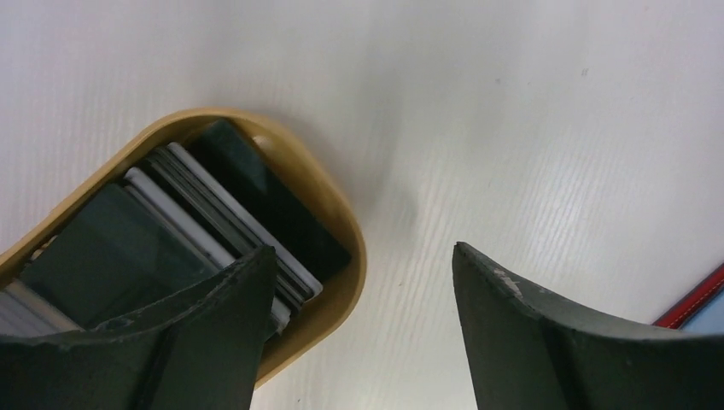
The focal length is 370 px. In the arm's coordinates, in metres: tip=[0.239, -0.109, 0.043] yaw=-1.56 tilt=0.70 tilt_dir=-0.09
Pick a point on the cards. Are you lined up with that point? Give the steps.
Cards: at (213, 213)
Spot straight below the gripper: (359, 236)
Error right in the picture: about -0.058 m
Error up in the picture: about 0.017 m
Picture right, in the arm's axes = (cos(yaw), sin(yaw)) = (cos(-1.56), sin(-1.56)) = (0.011, -1.000)
Picture up, in the arm's axes = (-sin(yaw), cos(yaw)) = (1.000, 0.011)
Move = error right * picture right + error up * picture up = -0.058 * (0.011, -1.000) + 0.017 * (1.000, 0.011) = (0.016, 0.058) m
Goal = tip + move = (0.239, -0.109) + (0.016, 0.058) = (0.255, -0.051) m
Length of the move = sqrt(0.016^2 + 0.058^2) = 0.060 m
Lined up (within 0.02 m)? 0.060 >= 0.02, so no
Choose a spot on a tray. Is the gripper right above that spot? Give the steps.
Tray: at (213, 115)
Spot straight below the gripper: (359, 236)
Error right in the picture: about -0.059 m
Error up in the picture: about 0.055 m
Picture right, in the arm's axes = (cos(yaw), sin(yaw)) = (cos(-1.56), sin(-1.56)) = (0.011, -1.000)
Picture up, in the arm's axes = (-sin(yaw), cos(yaw)) = (1.000, 0.011)
Move = error right * picture right + error up * picture up = -0.059 * (0.011, -1.000) + 0.055 * (1.000, 0.011) = (0.054, 0.060) m
Goal = tip + move = (0.239, -0.109) + (0.054, 0.060) = (0.293, -0.049) m
Length of the move = sqrt(0.054^2 + 0.060^2) = 0.081 m
Lined up (within 0.02 m)? 0.081 >= 0.02, so no
